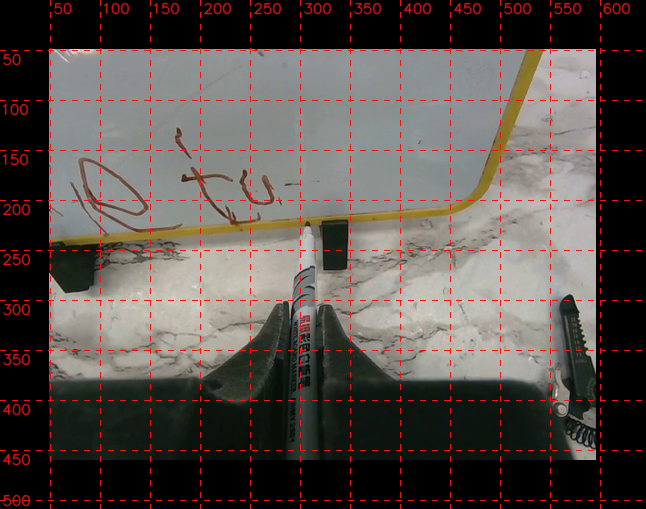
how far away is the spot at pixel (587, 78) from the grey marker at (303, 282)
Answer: 0.227 meters
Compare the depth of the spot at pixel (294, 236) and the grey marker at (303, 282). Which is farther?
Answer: the spot at pixel (294, 236)
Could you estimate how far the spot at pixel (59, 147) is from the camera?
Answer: 0.151 meters
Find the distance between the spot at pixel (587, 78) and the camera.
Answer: 0.233 meters
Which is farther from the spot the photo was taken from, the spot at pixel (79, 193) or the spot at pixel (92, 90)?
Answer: the spot at pixel (79, 193)
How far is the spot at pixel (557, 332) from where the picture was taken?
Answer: 0.198 meters
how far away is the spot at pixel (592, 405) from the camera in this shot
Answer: 0.183 meters
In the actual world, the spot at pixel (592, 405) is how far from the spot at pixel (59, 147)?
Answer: 0.271 meters
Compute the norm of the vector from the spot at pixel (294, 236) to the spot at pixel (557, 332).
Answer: 0.153 meters
